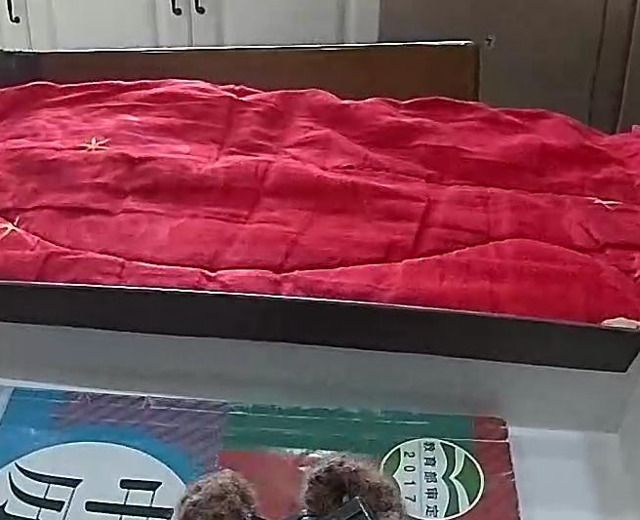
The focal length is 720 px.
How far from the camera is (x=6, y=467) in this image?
19.4cm

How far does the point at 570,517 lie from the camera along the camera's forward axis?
18.2 centimetres

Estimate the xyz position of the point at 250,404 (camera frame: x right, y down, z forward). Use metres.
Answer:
(-0.021, 0.044, 0.218)

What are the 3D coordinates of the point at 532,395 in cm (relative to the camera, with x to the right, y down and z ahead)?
(6.4, 4.0, 21.0)

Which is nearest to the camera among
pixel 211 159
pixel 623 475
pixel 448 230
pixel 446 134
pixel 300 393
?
pixel 623 475

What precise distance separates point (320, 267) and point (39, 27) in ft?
5.512

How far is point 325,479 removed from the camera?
135mm

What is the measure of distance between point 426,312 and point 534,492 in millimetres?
60

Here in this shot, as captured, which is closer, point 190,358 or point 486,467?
point 486,467

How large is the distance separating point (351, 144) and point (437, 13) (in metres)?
0.903

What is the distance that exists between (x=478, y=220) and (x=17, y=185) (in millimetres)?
244

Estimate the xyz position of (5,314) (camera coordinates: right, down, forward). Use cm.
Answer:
(-10.3, 1.6, 22.3)

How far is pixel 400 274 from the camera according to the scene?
0.965ft

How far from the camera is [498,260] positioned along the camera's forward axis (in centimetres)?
30.7

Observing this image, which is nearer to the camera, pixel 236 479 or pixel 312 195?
pixel 236 479

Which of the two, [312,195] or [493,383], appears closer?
[493,383]

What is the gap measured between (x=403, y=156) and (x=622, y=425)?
0.230m

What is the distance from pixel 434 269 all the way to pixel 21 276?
0.176 meters

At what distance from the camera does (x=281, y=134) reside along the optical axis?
425 millimetres

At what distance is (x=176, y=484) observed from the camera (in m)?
0.191

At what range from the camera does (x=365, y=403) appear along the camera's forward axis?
215 mm

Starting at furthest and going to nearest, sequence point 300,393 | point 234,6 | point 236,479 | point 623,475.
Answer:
point 234,6, point 300,393, point 623,475, point 236,479

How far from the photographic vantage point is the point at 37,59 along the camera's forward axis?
0.629 metres
